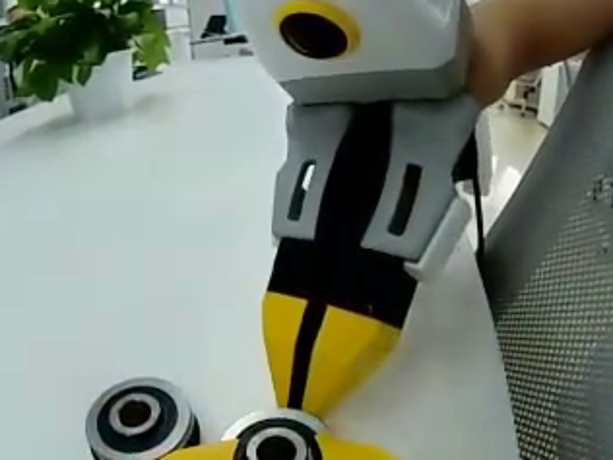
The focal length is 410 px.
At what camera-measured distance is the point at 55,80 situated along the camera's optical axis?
637 mm

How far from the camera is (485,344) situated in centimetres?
18.3

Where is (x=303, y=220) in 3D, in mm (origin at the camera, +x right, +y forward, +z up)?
(-1, 159, 4)

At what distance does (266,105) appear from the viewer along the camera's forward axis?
2.215 ft

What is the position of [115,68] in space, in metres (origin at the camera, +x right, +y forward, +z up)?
(-0.366, 0.692, 0.318)

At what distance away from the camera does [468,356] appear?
177 mm

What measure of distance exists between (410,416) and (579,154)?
0.573 ft

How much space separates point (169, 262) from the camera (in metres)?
0.253

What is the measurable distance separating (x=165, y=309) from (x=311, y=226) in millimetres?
106

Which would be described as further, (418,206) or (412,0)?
(418,206)

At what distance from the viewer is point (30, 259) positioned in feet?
0.857

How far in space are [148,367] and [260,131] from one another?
1.329 ft

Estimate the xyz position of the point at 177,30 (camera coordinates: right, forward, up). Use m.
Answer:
(-1.394, 3.991, 2.222)

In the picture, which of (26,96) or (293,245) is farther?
(26,96)

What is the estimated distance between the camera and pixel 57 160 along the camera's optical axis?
0.488 meters

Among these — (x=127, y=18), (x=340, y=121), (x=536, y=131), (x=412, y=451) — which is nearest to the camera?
(x=412, y=451)

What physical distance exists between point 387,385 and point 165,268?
0.507ft

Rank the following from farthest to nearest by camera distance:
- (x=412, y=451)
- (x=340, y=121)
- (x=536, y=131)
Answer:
(x=536, y=131)
(x=340, y=121)
(x=412, y=451)

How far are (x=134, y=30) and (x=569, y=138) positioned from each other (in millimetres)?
727

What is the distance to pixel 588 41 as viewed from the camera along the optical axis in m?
0.188

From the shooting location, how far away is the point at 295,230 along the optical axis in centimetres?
15.9

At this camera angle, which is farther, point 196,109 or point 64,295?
point 196,109

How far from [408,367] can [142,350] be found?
127mm
